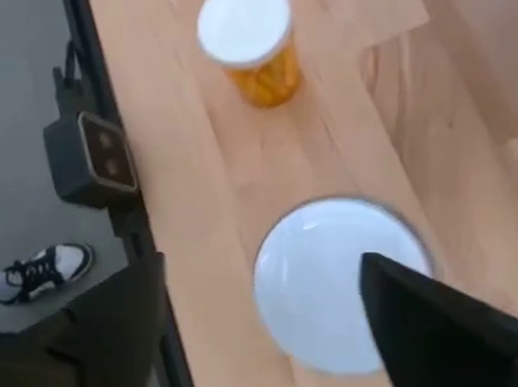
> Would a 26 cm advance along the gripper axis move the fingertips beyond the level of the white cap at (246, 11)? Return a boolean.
true
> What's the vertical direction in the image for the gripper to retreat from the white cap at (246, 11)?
down
